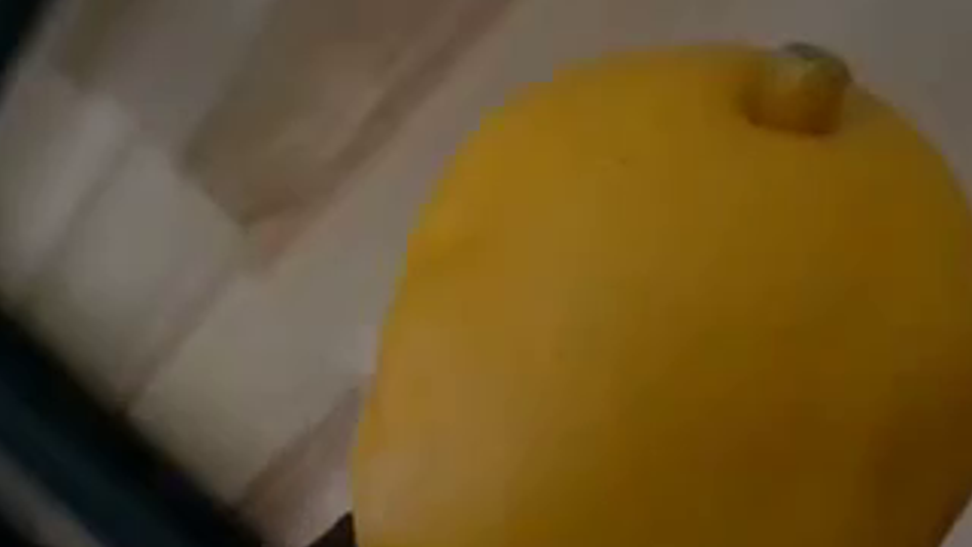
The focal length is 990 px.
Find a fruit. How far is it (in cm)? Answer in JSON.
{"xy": [681, 411], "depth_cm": 6.2}
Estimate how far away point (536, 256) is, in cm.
6.6
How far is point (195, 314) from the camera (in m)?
0.205
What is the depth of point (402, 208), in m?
0.181
